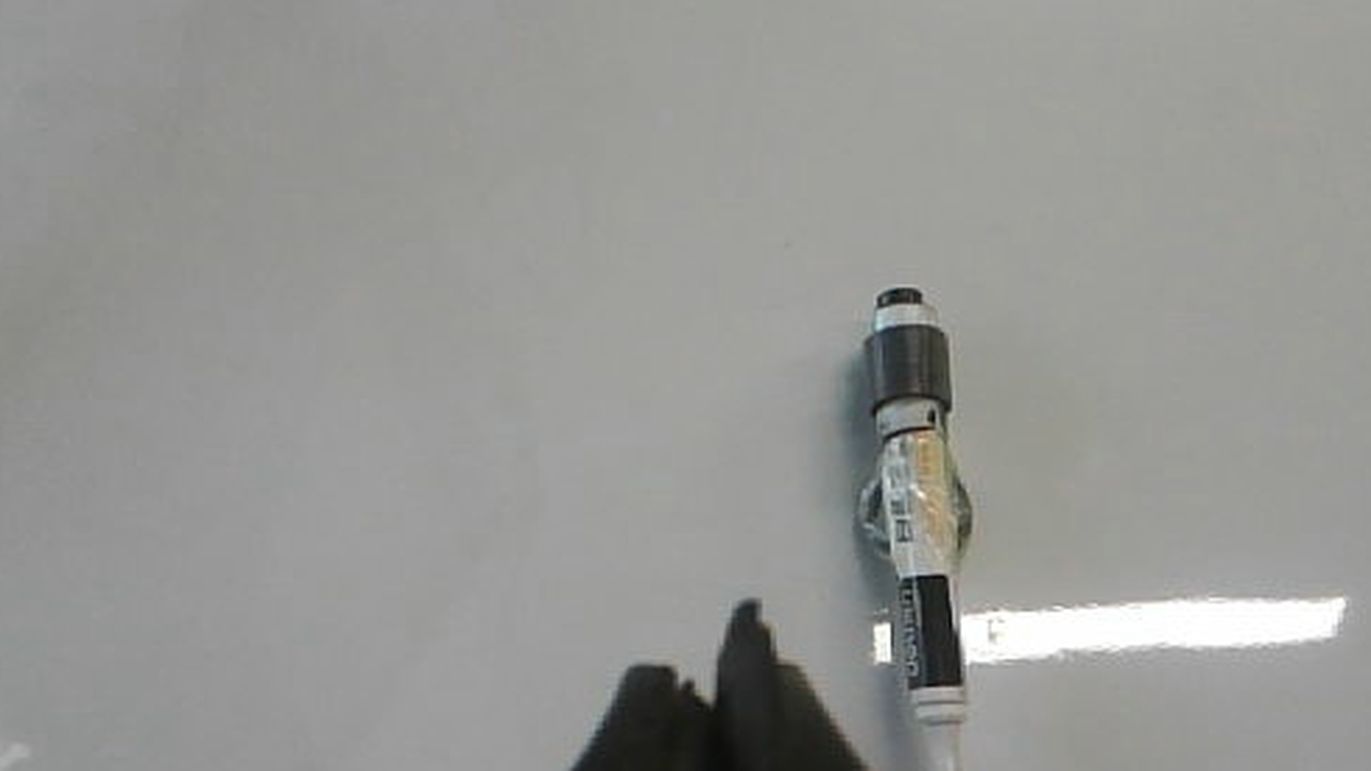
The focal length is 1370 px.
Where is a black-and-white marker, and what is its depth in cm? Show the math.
Pixel: (914, 543)
Opposite edges: (915, 289), (915, 716)
Apparent size = 716 - 289 = 427 px
Physical size ≈ 11.5 cm
Depth = focal length * physical size / apparent size = 1370 * 11.5 / 427 = 36.9 cm
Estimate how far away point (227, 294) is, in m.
0.405
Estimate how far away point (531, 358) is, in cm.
39.7
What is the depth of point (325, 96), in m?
0.416
